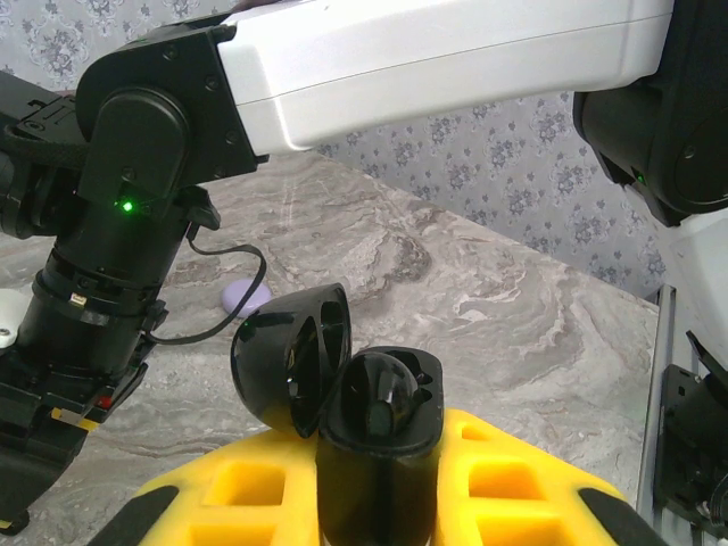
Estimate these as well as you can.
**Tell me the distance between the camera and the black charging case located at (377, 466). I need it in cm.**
6.4 cm

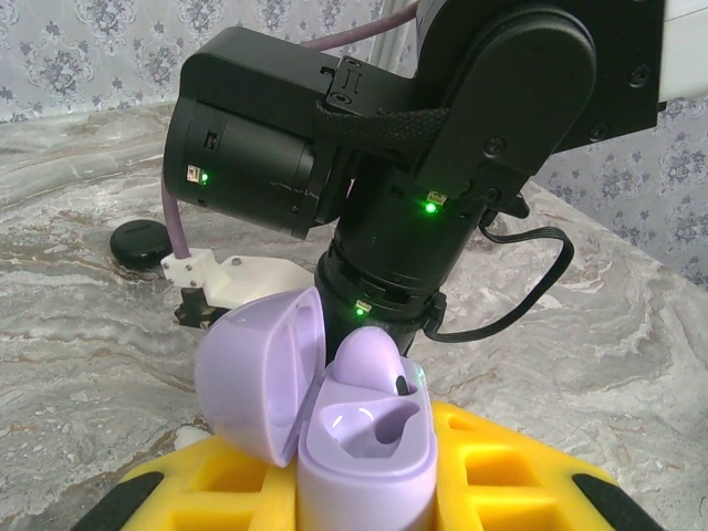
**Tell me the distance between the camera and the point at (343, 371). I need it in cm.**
7.9 cm

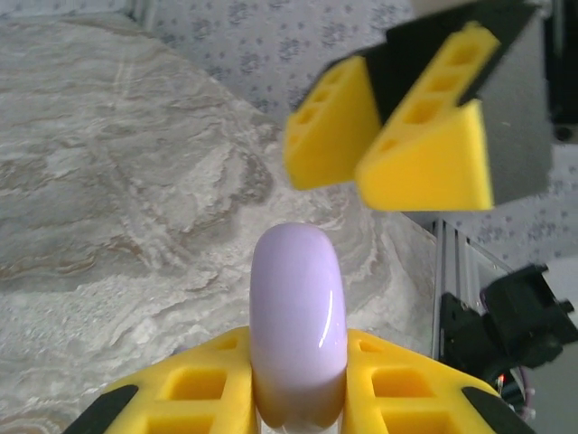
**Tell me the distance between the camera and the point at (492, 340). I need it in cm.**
40.9 cm

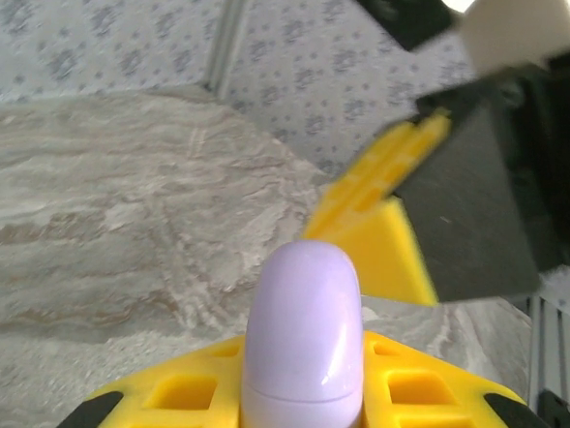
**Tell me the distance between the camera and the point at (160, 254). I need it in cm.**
39.6 cm

